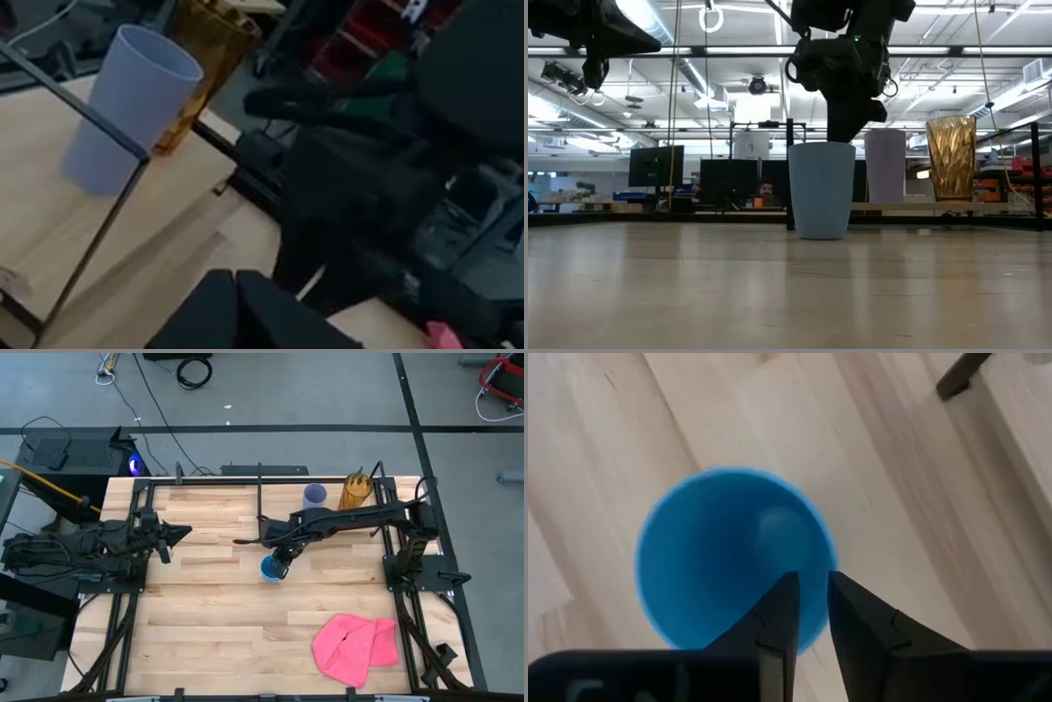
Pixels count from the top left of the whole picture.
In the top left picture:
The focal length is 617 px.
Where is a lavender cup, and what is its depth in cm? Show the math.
Position in the image: (132, 107)
Opposite edges: (80, 186), (168, 40)
Size in the image = √((168 - 80)² + (186 - 40)²) = 170 px
Actual size ≈ 14.4 cm
Distance = focal length × actual size / size in the image = 617 × 14.4 / 170 = 52.3 cm
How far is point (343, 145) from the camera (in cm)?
30.7
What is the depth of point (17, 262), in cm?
41.3
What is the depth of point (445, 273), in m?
0.305
